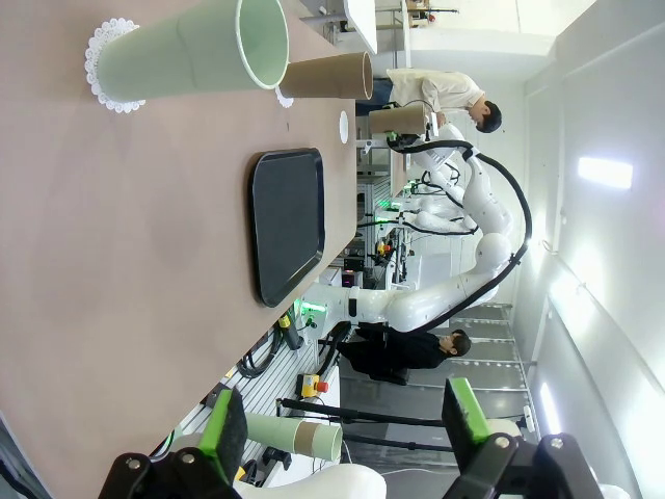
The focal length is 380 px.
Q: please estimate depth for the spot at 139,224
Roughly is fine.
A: 0.35 metres.
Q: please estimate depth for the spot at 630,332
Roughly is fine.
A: 1.88 metres.
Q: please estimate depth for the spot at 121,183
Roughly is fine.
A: 0.31 metres.
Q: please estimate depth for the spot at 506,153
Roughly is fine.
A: 4.83 metres.
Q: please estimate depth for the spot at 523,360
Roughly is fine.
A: 4.39 metres.
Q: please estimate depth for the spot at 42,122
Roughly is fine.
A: 0.22 metres.
